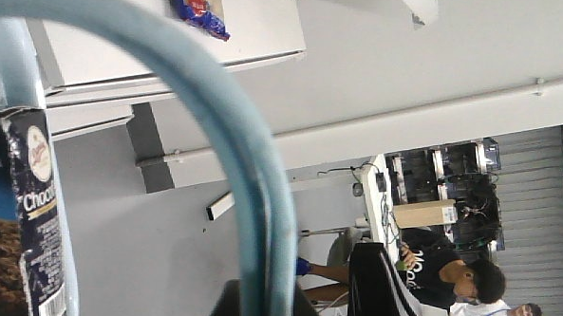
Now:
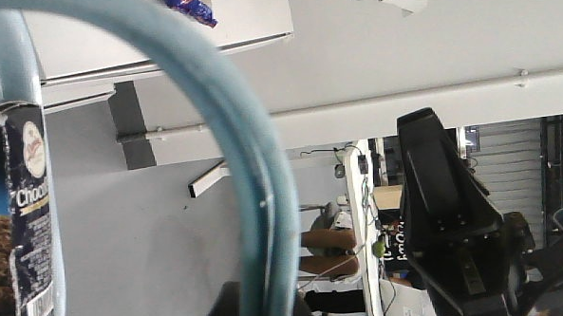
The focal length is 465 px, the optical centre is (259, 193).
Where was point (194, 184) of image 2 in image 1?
[212, 207]
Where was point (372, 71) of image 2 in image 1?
[385, 86]
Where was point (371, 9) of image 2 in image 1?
[382, 25]
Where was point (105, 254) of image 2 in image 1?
[125, 277]
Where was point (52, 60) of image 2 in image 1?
[68, 67]
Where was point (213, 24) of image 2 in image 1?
[225, 37]
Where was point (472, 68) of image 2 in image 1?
[486, 79]
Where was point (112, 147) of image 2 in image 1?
[131, 171]
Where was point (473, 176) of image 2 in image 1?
moved
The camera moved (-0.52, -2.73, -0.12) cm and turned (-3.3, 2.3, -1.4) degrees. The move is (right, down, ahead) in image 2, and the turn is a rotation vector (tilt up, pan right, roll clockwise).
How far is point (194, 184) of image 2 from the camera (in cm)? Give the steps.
Match in image 1: (212, 207)
Lens distortion: small
Without the rotation = (212, 207) rotated by (3.3, -2.3, 1.4) degrees = (193, 179)
Shift in y = 179 − 184 = -5 px, too small to triangulate
Depth ≈ 213.6 cm
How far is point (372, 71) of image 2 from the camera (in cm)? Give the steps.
Match in image 1: (385, 86)
Lens distortion: small
Without the rotation = (385, 86) rotated by (3.3, -2.3, 1.4) degrees = (370, 62)
Shift in y = 62 − 71 = -9 px, too small to triangulate
Depth ≈ 127.1 cm
